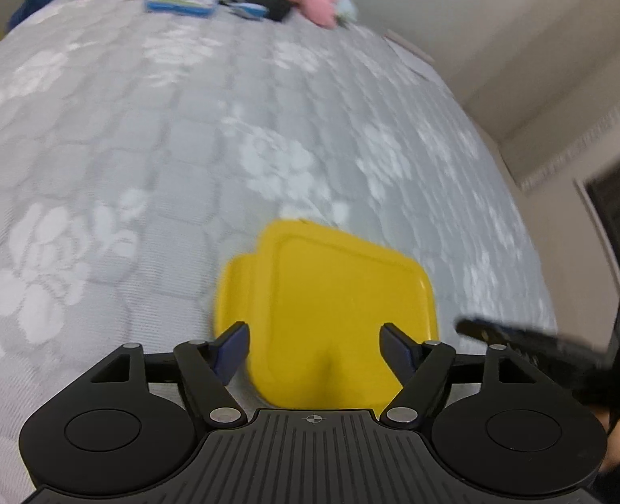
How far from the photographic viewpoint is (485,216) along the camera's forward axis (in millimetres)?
598

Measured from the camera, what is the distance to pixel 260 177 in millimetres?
330

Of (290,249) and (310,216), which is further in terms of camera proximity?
(310,216)

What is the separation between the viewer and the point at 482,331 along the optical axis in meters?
0.229

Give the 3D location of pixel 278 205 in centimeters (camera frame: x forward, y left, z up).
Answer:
(32.5, 3.5, 5.1)

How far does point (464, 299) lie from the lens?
1.385ft

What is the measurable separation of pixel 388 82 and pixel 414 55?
0.563 metres

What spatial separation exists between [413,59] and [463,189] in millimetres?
740

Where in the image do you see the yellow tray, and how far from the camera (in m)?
(333,307), 0.225 m

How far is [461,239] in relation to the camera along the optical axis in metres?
0.494

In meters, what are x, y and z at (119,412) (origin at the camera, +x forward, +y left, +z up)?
(0.053, 0.045, -0.038)

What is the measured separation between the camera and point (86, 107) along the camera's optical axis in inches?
9.76

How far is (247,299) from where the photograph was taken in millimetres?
194

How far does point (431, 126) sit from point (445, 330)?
1.802 ft

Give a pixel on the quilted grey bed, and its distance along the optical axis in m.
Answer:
(151,150), 0.273 m

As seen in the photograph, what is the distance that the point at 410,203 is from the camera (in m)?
0.458

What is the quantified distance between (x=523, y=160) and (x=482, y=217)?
4.050ft

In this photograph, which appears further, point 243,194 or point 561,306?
point 561,306
